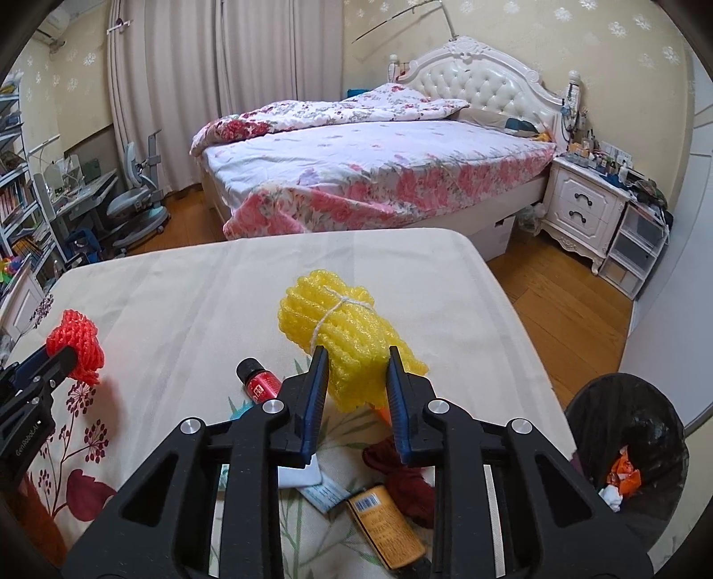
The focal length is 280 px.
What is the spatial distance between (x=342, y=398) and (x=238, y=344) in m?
0.140

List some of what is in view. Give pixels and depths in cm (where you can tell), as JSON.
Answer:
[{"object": "barcode", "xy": [367, 503], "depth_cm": 10.9}, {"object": "yellow foam net", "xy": [343, 339]}, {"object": "black trash bin", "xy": [624, 450]}]

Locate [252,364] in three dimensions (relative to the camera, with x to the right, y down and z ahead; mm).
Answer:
(-75, 54, 180)

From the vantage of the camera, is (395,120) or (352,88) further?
(352,88)

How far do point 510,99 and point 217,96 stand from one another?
2517mm

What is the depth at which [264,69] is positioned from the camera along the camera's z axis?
1951mm

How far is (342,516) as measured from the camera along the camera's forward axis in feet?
0.387

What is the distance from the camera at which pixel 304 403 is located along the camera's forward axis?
0.082 m

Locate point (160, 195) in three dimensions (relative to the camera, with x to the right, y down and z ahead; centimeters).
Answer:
(-163.0, -76.5, 175.2)

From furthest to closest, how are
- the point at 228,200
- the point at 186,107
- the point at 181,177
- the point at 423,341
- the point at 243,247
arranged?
the point at 181,177 > the point at 186,107 > the point at 228,200 > the point at 243,247 > the point at 423,341

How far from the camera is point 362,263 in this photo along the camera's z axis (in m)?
0.293

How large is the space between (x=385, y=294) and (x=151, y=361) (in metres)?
0.235

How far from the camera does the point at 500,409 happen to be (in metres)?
0.163

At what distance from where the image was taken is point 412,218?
0.716 metres

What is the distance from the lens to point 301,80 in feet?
7.340

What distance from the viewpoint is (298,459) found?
6.4 centimetres

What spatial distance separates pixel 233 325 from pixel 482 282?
0.248m

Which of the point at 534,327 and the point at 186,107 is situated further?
the point at 186,107
